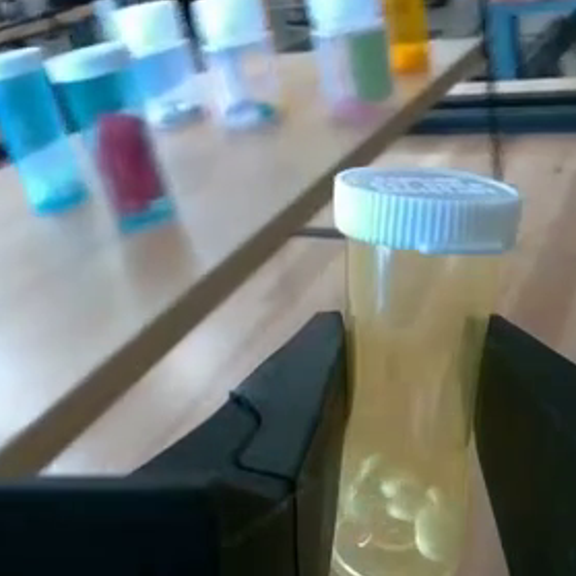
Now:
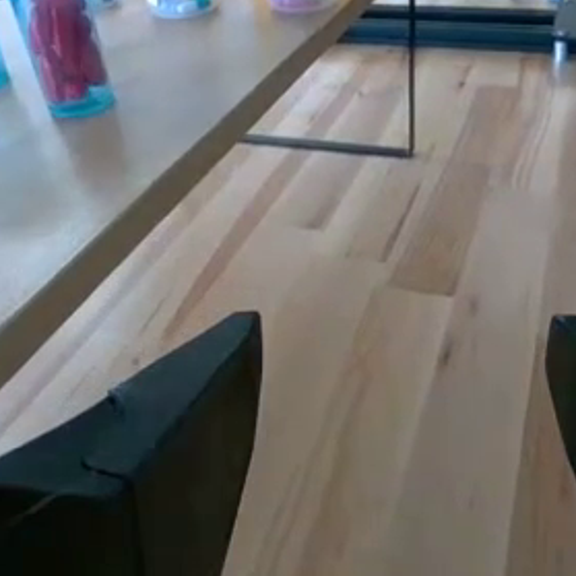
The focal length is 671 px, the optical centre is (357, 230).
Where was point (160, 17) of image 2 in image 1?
[231, 128]
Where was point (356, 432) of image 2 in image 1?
hidden
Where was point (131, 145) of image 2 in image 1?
[184, 251]
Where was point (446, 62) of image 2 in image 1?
[545, 148]
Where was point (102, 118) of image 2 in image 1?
[162, 227]
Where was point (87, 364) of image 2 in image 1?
hidden
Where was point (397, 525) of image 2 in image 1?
out of view
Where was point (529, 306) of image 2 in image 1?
out of view
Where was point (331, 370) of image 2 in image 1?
hidden
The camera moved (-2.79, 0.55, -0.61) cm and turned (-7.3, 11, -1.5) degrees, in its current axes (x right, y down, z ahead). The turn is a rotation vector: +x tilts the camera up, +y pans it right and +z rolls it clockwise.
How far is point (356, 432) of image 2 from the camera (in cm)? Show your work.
In image 1: hidden, so can't triangulate
Depth ≈ 29.1 cm
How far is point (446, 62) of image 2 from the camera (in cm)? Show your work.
In image 1: (545, 148)
Lens distortion: small
Without the rotation = (545, 148) rotated by (7.3, -11, 1.5) degrees = (417, 67)
Disparity in x = 417 − 446 = -29 px
Pixels from centre = 417 − 357 = 60 px
Depth = (focal length × move right − pixels from centre × move ahead) ÷ disparity = (671 × (-2.79) − 60 × (-0.61)) ÷ (-29) = (-1872.09 − (-36.6)) ÷ (-29) = -1835.49 ÷ (-29) = 63.3 cm
